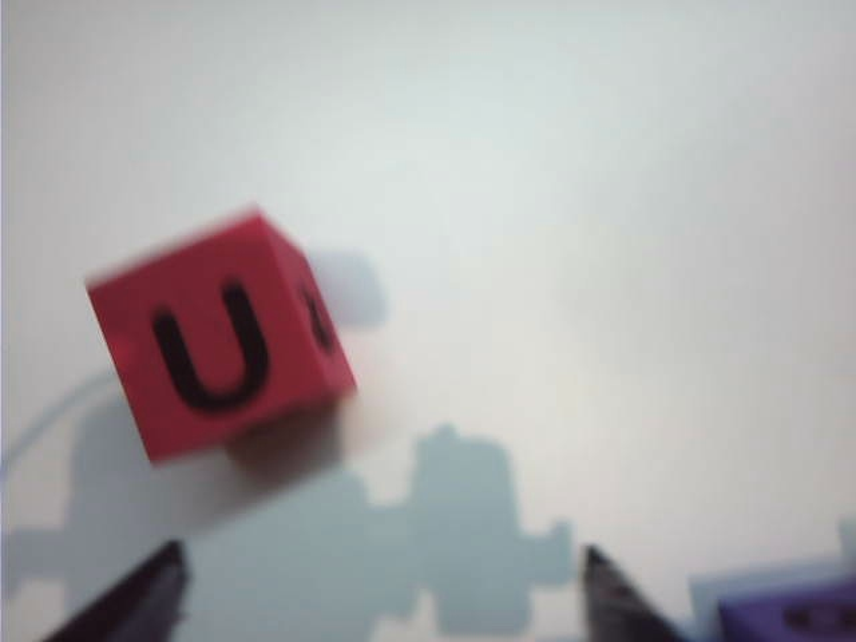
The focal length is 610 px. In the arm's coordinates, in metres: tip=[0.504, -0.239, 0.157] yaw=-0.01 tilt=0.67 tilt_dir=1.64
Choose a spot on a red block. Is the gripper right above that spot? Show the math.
Red block: at (218, 328)
Going straight down, the gripper lands at: (431, 488)
Gap right in the picture ≈ -0.052 m
Gap up in the picture ≈ 0.044 m
Picture right, in the arm's axes = (cos(yaw), sin(yaw)) = (cos(-0.01), sin(-0.01)) = (1.000, -0.010)
Picture up, in the arm's axes = (-sin(yaw), cos(yaw)) = (0.010, 1.000)
Move = gap right * picture right + gap up * picture up = -0.052 * (1.000, -0.010) + 0.044 * (0.010, 1.000) = (-0.052, 0.045) m
Goal = tip + move = (0.504, -0.239) + (-0.052, 0.045) = (0.452, -0.194) m
Distance to move = sqrt((-0.052)^2 + 0.045^2) = 0.069 m
Lined up (within 0.02 m)? 0.069 >= 0.02, so no
